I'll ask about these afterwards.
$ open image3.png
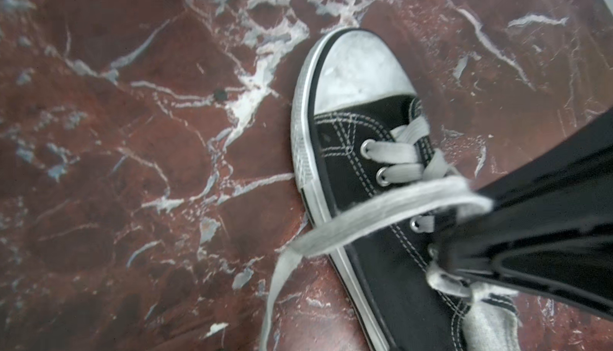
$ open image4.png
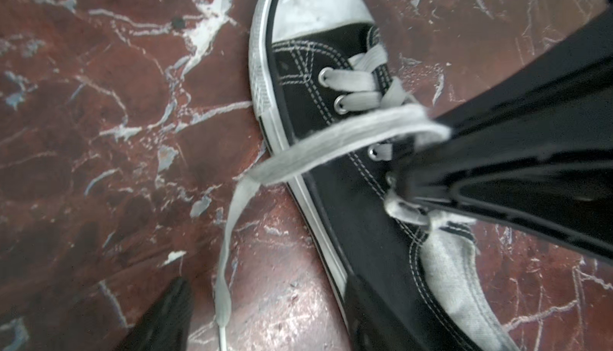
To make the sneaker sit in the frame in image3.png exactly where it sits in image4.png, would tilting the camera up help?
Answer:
No
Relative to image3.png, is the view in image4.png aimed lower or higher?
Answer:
Lower
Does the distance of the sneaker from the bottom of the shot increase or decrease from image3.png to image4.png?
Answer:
Increase
